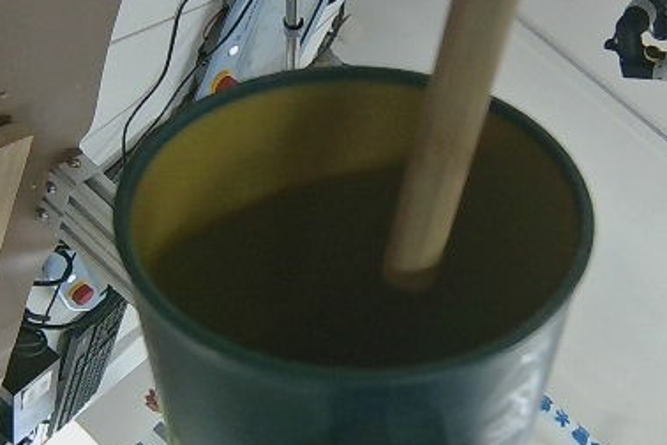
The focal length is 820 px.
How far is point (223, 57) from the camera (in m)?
0.956
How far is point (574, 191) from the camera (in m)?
0.129
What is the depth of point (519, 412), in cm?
11.6
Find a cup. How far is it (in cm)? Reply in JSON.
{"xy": [352, 415], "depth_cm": 10.2}
